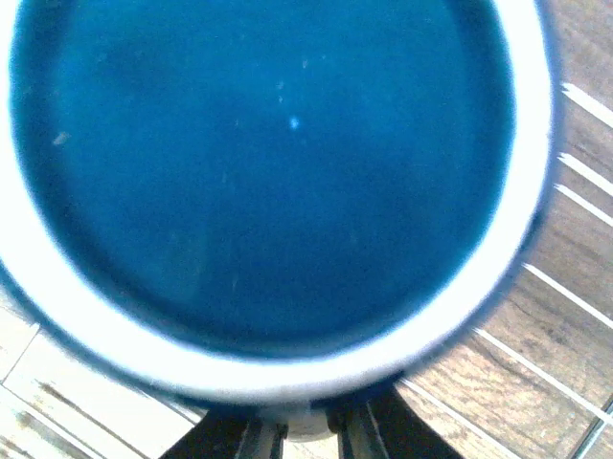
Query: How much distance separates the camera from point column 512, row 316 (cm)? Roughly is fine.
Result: 16 cm.
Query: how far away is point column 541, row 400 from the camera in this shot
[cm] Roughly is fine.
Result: 16 cm.
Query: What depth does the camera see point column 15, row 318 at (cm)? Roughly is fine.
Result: 16 cm.
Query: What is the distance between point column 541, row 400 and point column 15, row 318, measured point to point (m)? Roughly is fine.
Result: 0.24 m.
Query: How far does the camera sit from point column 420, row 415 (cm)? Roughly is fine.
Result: 16 cm.
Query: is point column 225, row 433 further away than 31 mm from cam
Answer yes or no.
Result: Yes.
